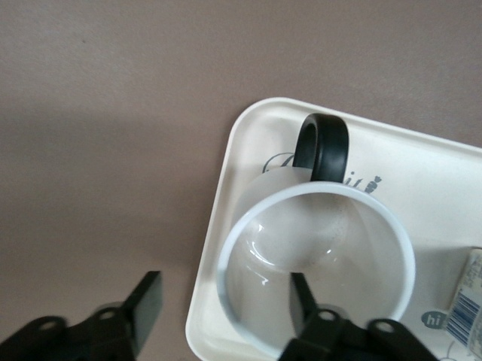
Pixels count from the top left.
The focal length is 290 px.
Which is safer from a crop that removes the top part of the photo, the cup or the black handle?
the cup

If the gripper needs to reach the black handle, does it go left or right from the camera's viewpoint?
right

